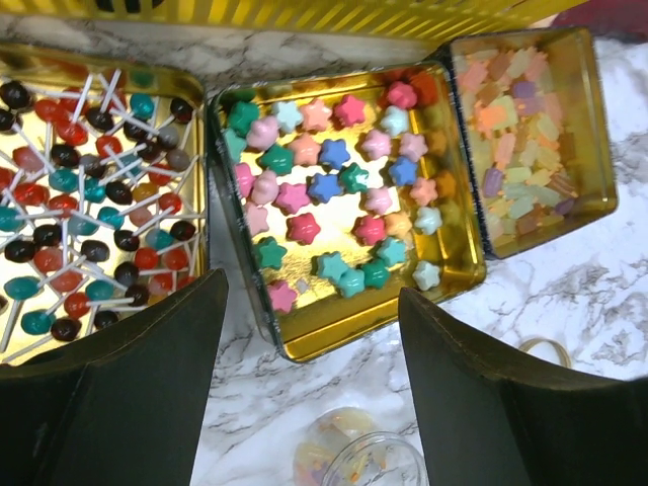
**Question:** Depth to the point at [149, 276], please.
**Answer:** Around 9.7 inches

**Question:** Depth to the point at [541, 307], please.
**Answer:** Around 16.0 inches

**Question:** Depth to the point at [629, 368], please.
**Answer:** Around 18.5 inches

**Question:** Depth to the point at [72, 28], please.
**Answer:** Around 9.3 inches

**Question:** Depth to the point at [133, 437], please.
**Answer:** Around 3.2 inches

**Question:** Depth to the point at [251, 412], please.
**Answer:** Around 11.3 inches

